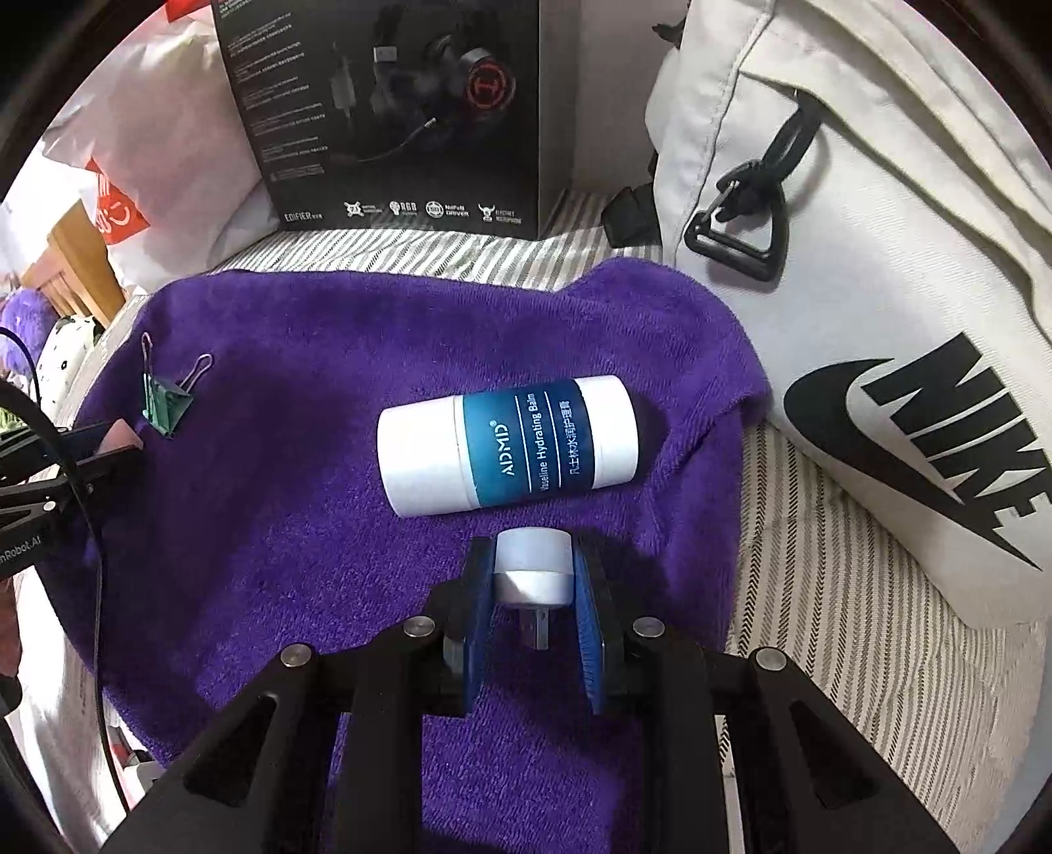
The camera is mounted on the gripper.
What would you say the width of the balm tube at column 546, row 440 is?
1: 0.9 inches
2: 1.3 inches
2
The length of the balm tube at column 546, row 440 is what?
1: 0.8 inches
2: 0.4 inches
3: 2.9 inches
4: 1.5 inches
3
